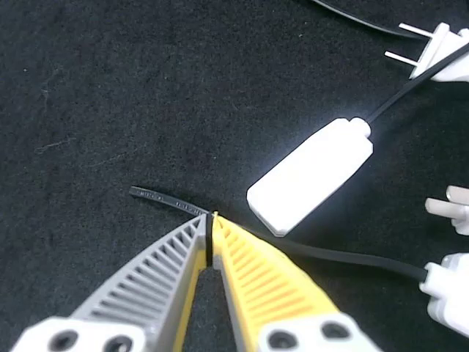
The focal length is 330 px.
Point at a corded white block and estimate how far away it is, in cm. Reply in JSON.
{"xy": [302, 181], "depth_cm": 12.2}
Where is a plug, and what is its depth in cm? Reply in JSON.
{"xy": [445, 42], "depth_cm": 14.4}
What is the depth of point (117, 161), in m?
0.160
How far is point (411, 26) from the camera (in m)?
0.160
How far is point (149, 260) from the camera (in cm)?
10.0
